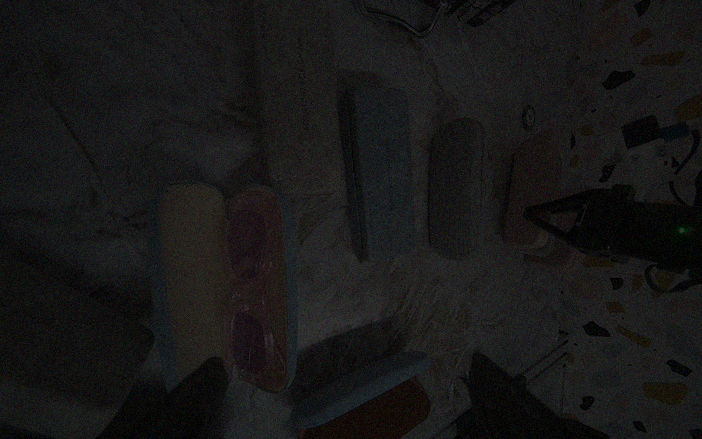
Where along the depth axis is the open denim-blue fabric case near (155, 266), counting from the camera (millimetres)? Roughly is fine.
150 mm.
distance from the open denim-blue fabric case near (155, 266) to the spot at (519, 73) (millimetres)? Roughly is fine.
537 mm.
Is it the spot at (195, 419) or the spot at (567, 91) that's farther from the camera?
The spot at (567, 91).
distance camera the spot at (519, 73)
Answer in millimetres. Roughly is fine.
403 mm.
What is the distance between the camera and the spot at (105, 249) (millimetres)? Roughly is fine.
174 mm.
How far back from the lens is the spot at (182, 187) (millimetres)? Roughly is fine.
165 mm.
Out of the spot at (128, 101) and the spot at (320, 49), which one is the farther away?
The spot at (320, 49).
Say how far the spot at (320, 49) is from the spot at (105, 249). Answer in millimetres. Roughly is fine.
217 mm.
